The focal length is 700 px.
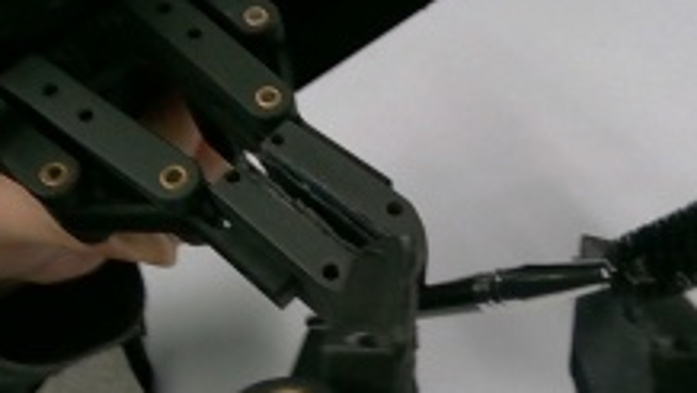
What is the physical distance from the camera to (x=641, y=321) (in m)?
0.074

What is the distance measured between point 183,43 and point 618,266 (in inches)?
4.19

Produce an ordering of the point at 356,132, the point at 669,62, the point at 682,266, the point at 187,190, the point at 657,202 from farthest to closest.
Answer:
the point at 356,132 → the point at 669,62 → the point at 657,202 → the point at 187,190 → the point at 682,266

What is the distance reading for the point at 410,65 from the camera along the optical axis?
461 mm

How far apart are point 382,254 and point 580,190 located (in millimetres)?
211

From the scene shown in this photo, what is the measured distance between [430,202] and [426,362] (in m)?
0.097

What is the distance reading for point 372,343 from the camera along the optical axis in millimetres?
72

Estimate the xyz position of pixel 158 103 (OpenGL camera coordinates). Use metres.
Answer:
(-0.046, 0.023, -0.180)

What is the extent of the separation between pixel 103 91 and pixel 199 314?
0.786 ft

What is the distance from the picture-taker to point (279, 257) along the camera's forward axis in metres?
0.129

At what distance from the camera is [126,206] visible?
0.464 ft

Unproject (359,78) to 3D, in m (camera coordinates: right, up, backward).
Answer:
(0.009, 0.081, -0.488)

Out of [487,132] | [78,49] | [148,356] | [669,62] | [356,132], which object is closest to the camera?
[78,49]

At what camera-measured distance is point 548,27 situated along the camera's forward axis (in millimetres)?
408

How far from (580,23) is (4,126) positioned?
329 millimetres

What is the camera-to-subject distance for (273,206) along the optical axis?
0.130 meters

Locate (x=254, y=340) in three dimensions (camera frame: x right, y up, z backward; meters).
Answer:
(-0.046, -0.072, -0.351)

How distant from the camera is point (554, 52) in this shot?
0.385 m

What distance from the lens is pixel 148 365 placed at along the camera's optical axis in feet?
1.261

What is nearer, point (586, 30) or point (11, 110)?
point (11, 110)

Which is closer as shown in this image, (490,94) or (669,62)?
(669,62)

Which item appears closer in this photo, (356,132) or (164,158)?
(164,158)

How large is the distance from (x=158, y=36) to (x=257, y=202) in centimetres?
4.9
